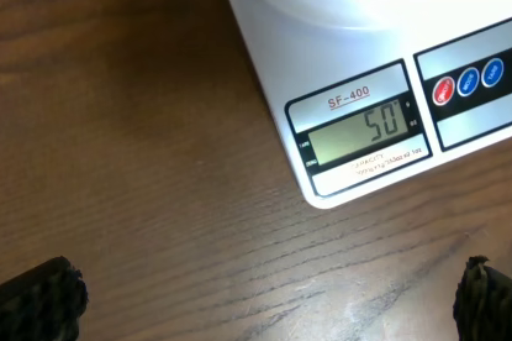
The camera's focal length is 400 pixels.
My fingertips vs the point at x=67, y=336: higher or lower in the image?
In the image, the fingertips appear higher than the point at x=67, y=336.
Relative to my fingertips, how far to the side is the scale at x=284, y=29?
The off-center distance of the scale at x=284, y=29 from the gripper centerline is 0.2 inches right.
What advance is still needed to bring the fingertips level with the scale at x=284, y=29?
Looking down the gripper's axis, the fingertips are behind the scale at x=284, y=29 by 5.5 inches.
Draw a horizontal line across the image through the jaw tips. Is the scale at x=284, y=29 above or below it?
The scale at x=284, y=29 appears above the jaw tips in the image.
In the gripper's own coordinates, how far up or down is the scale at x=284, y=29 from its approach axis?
Seen from the wrist camera, the scale at x=284, y=29 sits off the gripper axis vertically, at 1.4 inches up.
